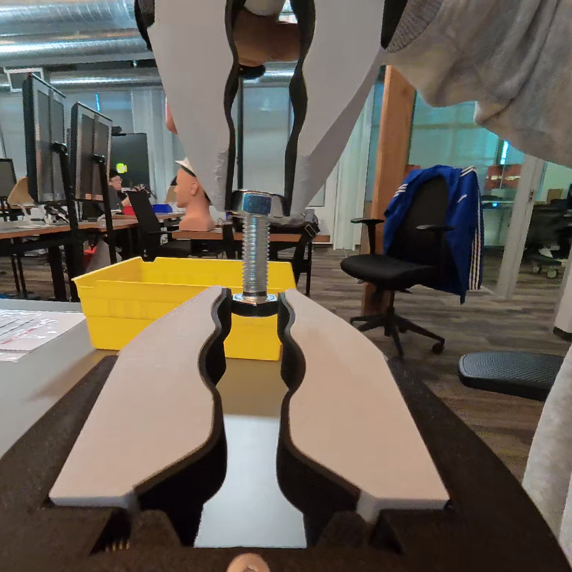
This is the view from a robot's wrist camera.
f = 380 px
distance camera to the yellow plastic bin near x=146, y=294:
0.5 meters
depth to the blue jacket near x=466, y=228:
2.2 meters
Distance (the threaded silver bolt near x=256, y=255, the yellow plastic bin near x=146, y=294):
0.4 meters
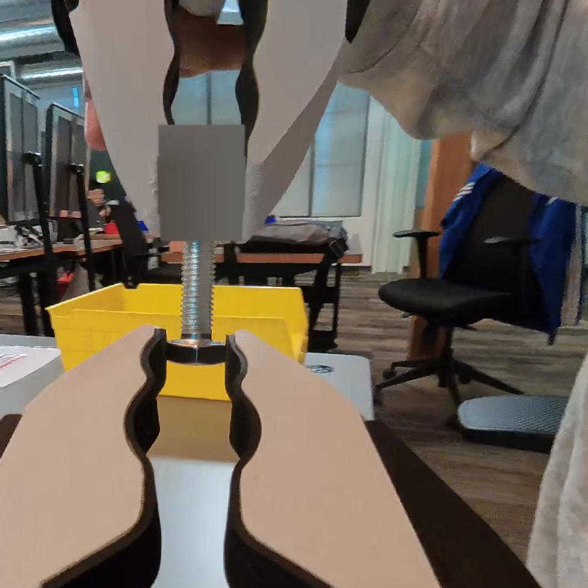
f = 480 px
distance camera to the office chair near x=451, y=299:
2.2 meters
depth to the spot at pixel x=448, y=399:
2.5 meters
Distance (the silver bolt near x=198, y=286, the office chair near x=451, y=299):
2.2 meters
